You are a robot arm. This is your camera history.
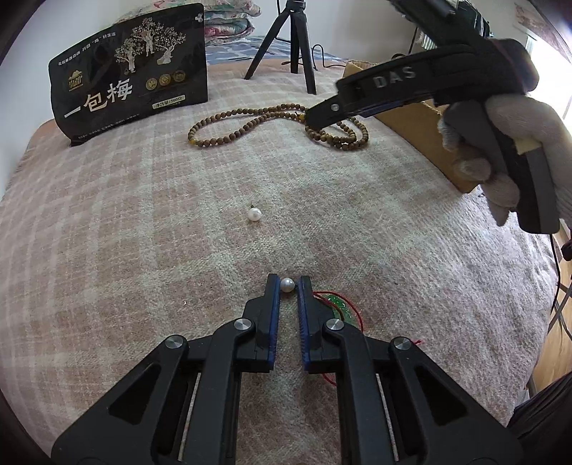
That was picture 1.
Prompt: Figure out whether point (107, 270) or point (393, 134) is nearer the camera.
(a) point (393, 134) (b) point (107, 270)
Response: b

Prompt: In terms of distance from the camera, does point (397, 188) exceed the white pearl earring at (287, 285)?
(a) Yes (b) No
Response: a

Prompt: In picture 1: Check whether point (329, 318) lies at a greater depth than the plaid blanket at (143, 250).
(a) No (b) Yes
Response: a

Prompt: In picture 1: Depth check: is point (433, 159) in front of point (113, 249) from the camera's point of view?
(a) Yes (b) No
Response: b

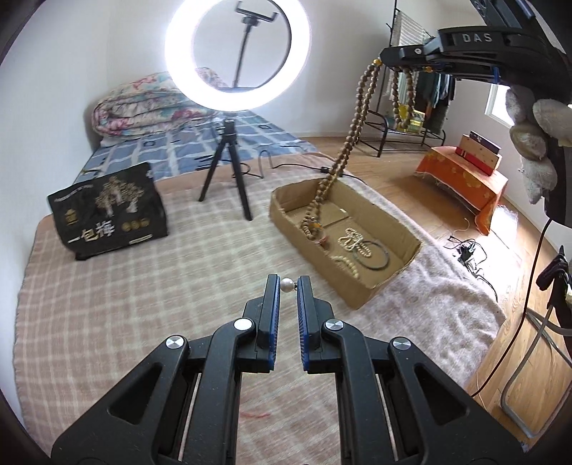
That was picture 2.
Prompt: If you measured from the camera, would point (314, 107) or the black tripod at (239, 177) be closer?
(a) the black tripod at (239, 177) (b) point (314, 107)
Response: a

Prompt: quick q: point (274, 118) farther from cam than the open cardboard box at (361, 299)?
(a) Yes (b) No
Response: a

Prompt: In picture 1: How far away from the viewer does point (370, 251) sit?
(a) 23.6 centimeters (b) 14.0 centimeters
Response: b

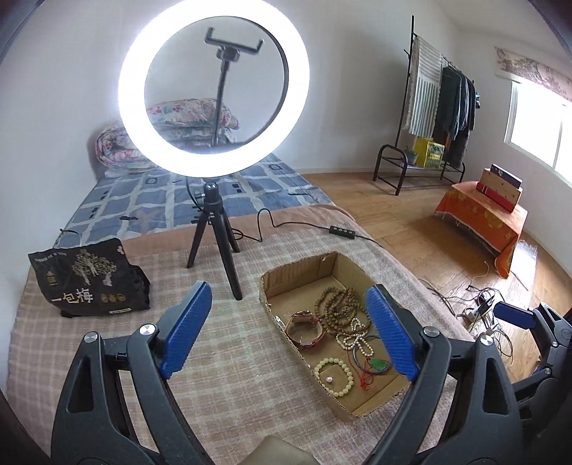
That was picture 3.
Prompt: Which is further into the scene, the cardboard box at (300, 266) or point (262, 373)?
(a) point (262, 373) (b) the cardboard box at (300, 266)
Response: b

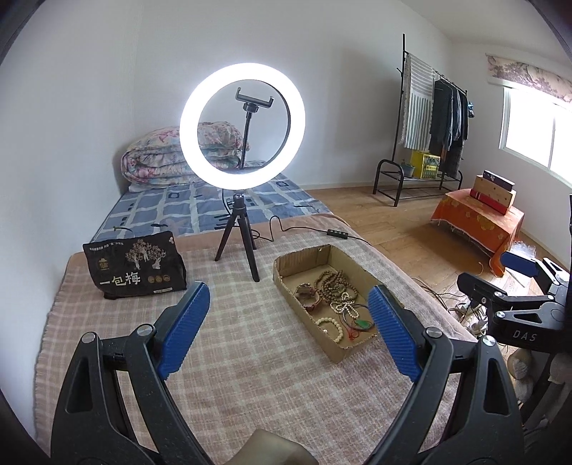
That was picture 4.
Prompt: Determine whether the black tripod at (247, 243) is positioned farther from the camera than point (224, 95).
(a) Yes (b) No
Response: b

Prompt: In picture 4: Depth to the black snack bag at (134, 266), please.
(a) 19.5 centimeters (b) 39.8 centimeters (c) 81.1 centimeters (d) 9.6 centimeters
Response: b

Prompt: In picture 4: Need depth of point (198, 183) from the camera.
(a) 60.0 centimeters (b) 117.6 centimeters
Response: b

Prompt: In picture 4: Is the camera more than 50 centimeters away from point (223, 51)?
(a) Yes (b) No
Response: a

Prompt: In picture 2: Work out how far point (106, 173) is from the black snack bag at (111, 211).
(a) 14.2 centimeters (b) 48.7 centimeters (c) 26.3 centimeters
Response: b

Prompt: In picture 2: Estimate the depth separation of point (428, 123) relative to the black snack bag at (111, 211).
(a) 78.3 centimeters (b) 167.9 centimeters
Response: b

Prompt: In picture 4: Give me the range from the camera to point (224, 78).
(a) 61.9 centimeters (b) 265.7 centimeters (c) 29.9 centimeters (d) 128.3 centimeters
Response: c

